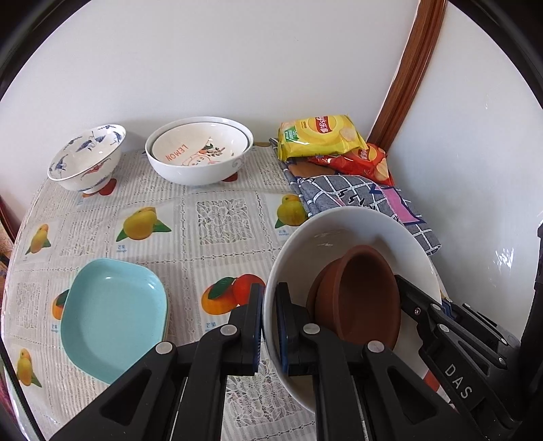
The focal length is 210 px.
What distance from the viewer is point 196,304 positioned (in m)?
0.234

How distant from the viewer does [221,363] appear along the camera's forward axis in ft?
0.203

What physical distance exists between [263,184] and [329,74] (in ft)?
1.121

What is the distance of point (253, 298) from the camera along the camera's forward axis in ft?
0.317

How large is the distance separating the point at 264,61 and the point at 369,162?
32.2 centimetres

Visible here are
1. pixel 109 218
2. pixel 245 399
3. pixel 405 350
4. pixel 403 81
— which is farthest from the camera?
pixel 403 81

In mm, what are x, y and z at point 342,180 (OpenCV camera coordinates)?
(138, -103, 359)

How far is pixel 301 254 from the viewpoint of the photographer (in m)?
0.117

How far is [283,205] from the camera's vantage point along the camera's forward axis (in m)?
0.351

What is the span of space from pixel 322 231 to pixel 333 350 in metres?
0.071

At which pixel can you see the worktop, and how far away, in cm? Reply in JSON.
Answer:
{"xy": [221, 217], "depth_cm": 31.7}

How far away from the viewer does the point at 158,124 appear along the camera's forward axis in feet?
1.219

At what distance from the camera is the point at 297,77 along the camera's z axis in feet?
1.243

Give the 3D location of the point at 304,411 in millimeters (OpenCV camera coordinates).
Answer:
(43, 204, 176)

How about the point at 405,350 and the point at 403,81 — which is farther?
the point at 403,81

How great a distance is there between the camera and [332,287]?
91mm

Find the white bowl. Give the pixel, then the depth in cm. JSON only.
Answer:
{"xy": [356, 234], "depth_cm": 13.2}

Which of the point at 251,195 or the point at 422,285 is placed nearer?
the point at 422,285

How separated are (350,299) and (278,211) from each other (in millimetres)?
235
